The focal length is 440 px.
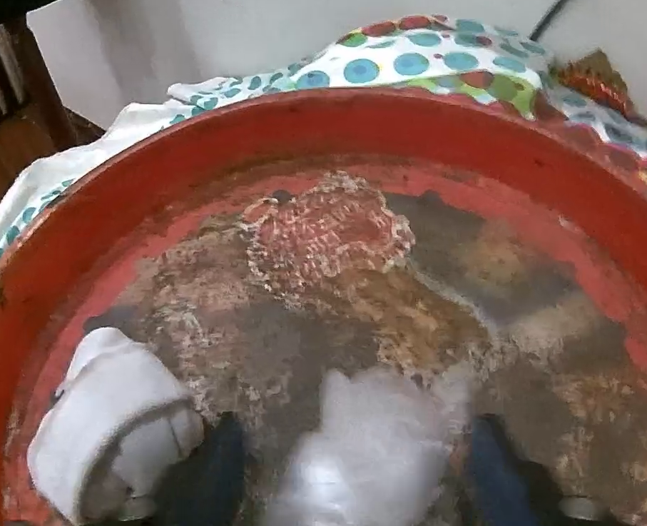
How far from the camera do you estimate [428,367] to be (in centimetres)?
14.2

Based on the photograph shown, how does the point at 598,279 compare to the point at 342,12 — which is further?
the point at 342,12

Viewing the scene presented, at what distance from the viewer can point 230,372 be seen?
0.484 ft

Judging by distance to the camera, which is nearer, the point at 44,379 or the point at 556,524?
the point at 556,524

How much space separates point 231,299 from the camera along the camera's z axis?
0.553ft

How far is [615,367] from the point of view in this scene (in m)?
0.131

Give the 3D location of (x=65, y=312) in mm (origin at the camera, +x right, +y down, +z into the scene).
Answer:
(-115, 19, 171)

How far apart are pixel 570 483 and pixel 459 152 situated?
0.150 meters

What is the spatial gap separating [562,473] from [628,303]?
0.076 m

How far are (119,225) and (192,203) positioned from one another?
0.037m

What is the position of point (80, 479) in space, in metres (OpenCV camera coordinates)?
(-0.062, 0.051, 0.088)

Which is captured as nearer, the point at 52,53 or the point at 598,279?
the point at 598,279

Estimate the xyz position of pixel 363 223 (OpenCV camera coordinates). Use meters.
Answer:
(0.017, -0.017, 0.187)

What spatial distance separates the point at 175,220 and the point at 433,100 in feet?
0.432

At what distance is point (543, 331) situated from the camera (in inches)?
5.72

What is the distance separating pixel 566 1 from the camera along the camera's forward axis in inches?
9.93

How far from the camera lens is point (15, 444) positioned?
134mm

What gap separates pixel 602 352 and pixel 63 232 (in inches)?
8.97

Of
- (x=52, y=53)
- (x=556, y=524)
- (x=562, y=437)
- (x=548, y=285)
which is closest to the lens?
(x=556, y=524)

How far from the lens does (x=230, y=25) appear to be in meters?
0.482

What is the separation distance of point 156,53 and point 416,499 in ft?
2.312

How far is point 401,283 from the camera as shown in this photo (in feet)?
0.543

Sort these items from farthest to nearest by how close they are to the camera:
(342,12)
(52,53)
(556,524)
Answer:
(52,53) → (342,12) → (556,524)
